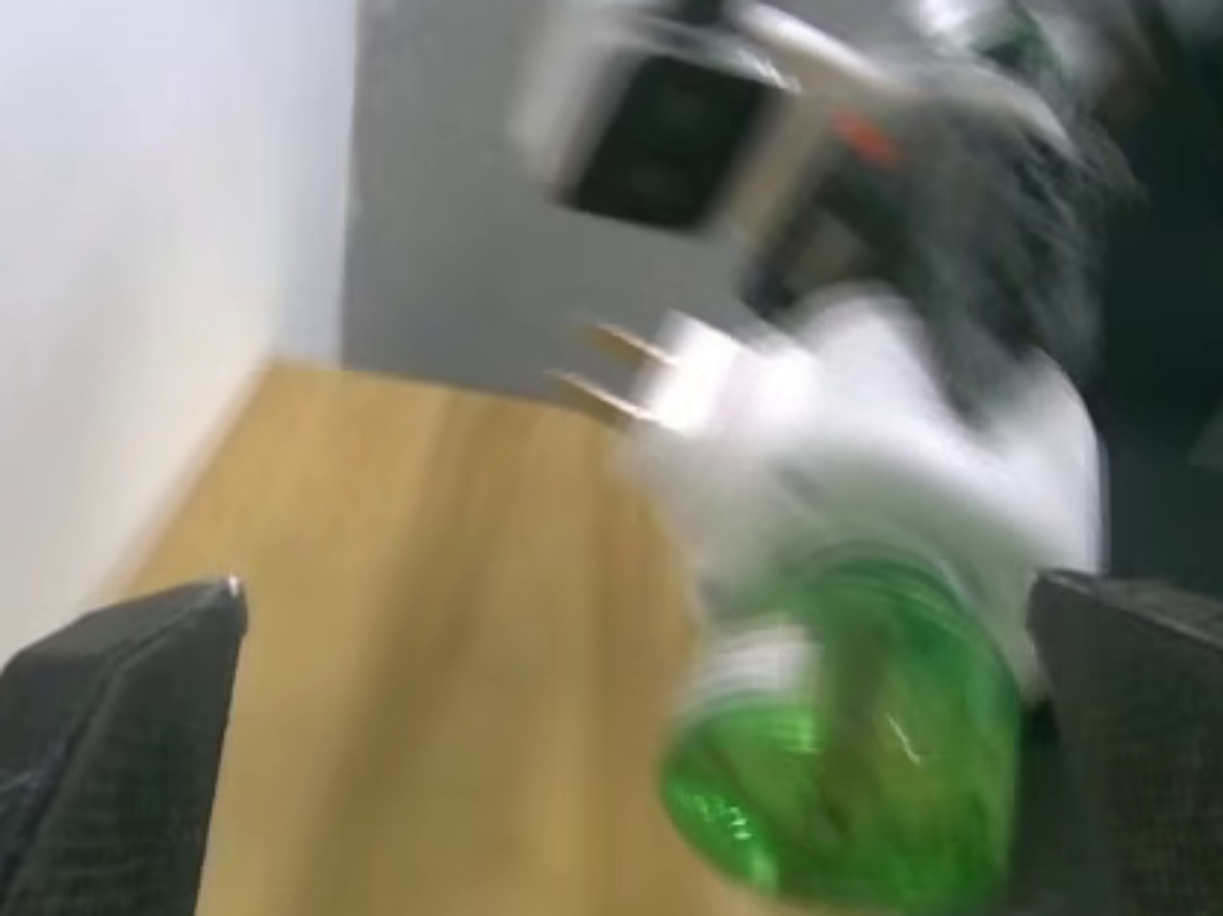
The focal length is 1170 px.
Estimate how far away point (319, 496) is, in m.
0.524
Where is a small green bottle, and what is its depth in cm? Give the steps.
Pixel: (841, 770)
Edges: (821, 909), (874, 560)
Apparent size = √((874 − 821)² + (909 − 560)²) = 353 px
Real size ≈ 4.3 cm
Distance = focal length × real size ÷ apparent size = 1170 × 4.3 ÷ 353 = 14.3 cm
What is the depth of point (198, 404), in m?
0.541
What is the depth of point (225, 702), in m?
0.101
